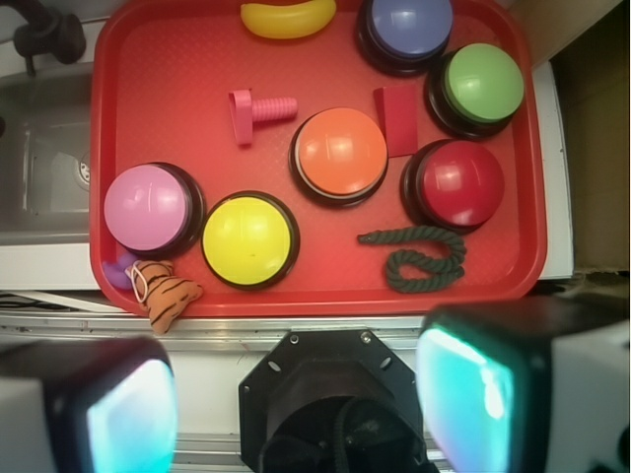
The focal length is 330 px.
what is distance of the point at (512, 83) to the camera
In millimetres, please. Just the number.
264
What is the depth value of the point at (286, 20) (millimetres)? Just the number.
278
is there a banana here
Yep
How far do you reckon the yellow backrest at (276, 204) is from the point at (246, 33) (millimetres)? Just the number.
Not visible
